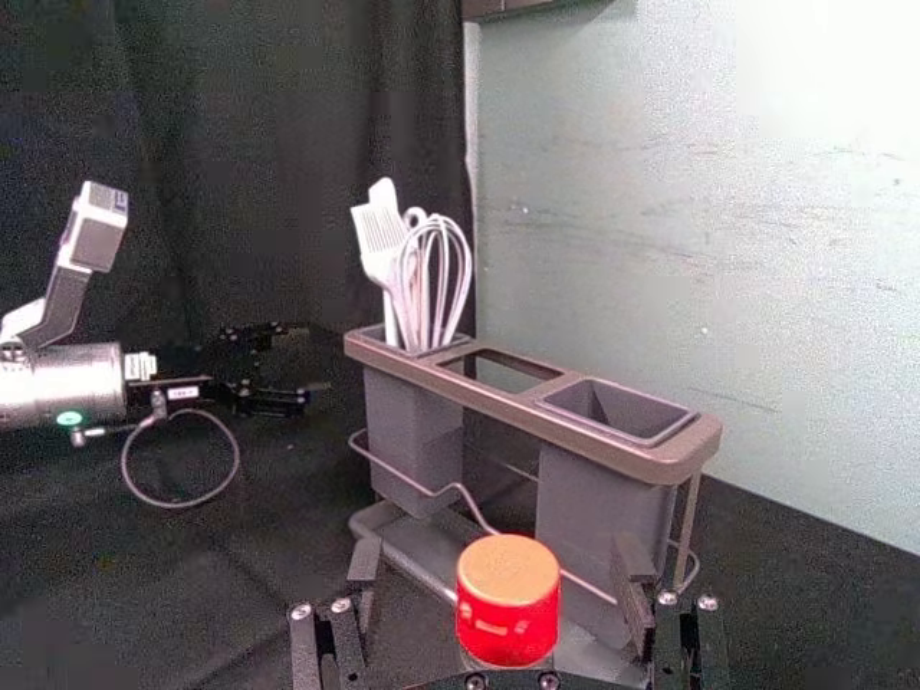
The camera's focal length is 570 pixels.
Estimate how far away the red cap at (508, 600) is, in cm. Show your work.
Actual size ≈ 2.7 cm
Edge pixels: (456, 600), (559, 600)
Size in the image = 559 - 456 = 103 px
Depth = focal length × actual size / size in the image = 570 × 2.7 / 103 = 14.9 cm
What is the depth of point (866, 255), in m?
0.632
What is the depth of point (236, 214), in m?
0.819
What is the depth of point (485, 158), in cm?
97.4
